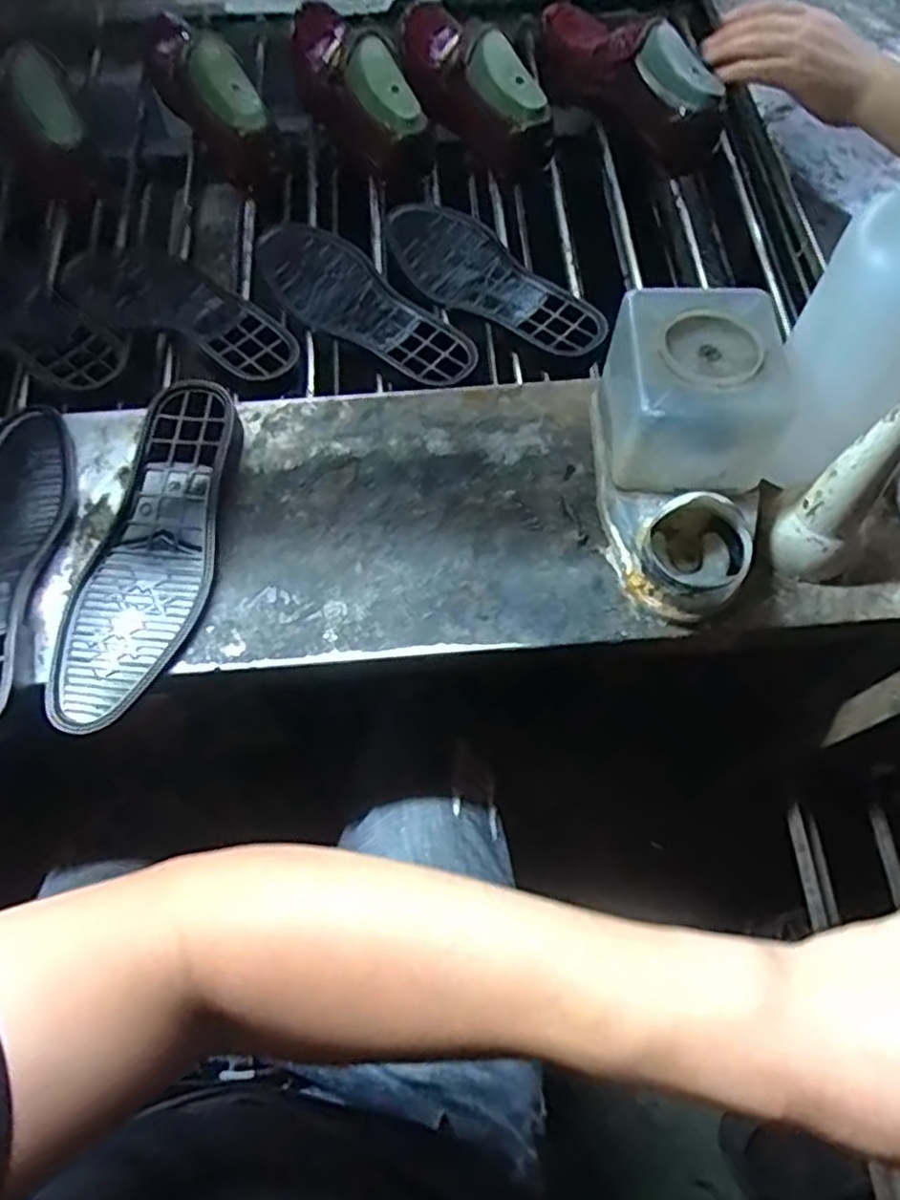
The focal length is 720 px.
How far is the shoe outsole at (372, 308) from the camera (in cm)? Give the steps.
Edges: (264, 234), (453, 386)
True size ≈ 22.2 cm
Size in pixels = √((453 - 264)² + (386 - 234)²) = 243 px
Distance = focal length · true size / size in pixels = 720 · 22.2 / 243 = 65.8 cm
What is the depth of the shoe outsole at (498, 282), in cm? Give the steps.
Edges: (389, 213), (583, 357)
True size ≈ 23.3 cm
Size in pixels = √((583 - 389)² + (357 - 213)²) = 242 px
Distance = focal length · true size / size in pixels = 720 · 23.3 / 242 = 69.3 cm
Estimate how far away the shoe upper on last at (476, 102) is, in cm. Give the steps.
Edges: (415, 3), (533, 170)
True size ≈ 22.5 cm
Size in pixels = √((533 - 415)² + (170 - 3)²) = 204 px
Distance = focal length · true size / size in pixels = 720 · 22.5 / 204 = 79.4 cm
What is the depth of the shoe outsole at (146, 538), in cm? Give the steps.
Edges: (221, 386), (75, 735)
True size ≈ 27.2 cm
Size in pixels = √((221 - 75)² + (735 - 386)²) = 378 px
Distance = focal length · true size / size in pixels = 720 · 27.2 / 378 = 51.8 cm
